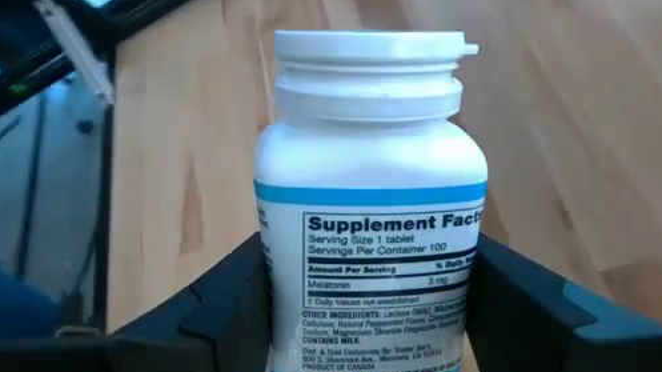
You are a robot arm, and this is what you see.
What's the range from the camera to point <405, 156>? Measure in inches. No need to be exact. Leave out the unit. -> 3
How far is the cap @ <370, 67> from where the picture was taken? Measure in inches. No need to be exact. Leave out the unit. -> 3
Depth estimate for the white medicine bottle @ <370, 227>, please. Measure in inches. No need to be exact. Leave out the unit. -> 3
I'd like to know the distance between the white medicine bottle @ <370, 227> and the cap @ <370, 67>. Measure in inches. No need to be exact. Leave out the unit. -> 1
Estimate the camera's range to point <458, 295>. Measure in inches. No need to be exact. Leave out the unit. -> 3
